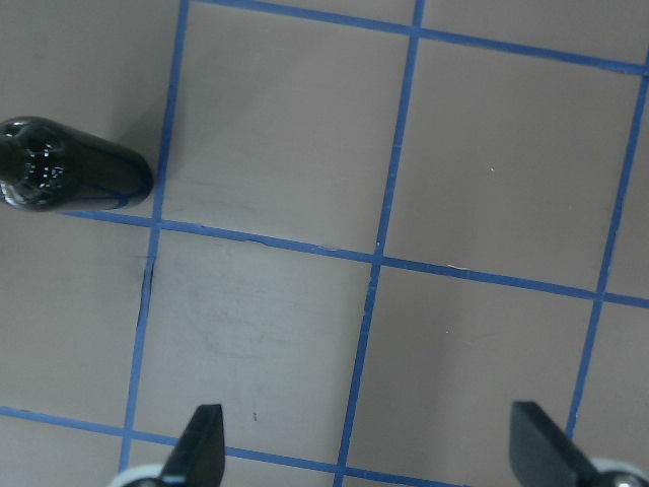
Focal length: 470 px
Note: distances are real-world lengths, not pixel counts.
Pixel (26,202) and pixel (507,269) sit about 44 cm from each other.
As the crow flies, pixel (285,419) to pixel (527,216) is 34 cm.
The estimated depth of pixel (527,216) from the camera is 50 cm.
